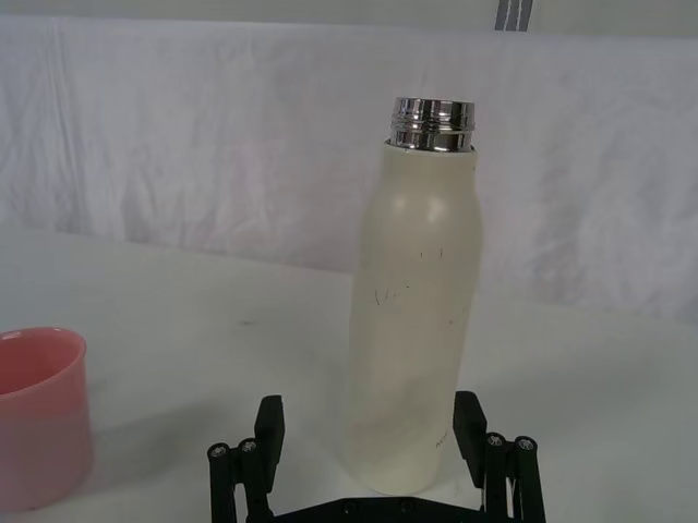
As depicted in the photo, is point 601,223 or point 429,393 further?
point 601,223

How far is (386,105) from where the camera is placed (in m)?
0.552

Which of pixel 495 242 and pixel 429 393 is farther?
pixel 495 242

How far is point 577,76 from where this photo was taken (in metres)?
0.501

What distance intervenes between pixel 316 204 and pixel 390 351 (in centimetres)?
42.5

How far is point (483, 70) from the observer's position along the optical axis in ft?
1.698

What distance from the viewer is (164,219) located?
680 millimetres

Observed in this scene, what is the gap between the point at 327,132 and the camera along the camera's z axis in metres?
0.580

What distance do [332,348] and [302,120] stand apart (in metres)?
0.330

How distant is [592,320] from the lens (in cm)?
50.4

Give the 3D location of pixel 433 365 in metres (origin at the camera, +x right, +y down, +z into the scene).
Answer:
(0.042, 0.051, 0.223)

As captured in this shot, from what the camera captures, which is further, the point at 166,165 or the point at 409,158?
the point at 166,165

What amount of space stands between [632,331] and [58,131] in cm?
84.7

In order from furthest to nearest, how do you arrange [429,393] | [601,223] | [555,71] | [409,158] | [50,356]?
[601,223], [555,71], [50,356], [429,393], [409,158]

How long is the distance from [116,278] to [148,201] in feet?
0.618

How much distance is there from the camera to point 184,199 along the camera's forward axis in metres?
0.661

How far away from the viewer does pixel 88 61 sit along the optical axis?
61.7cm

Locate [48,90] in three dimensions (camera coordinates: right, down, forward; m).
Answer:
(-0.461, -0.269, 0.644)

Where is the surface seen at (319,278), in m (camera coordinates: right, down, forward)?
(-0.044, 0.013, 0.571)

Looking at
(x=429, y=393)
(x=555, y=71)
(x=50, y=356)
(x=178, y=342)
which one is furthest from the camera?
(x=555, y=71)

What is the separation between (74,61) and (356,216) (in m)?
0.470

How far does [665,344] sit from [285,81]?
21.80 inches

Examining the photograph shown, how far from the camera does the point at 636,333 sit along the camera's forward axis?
0.477 m
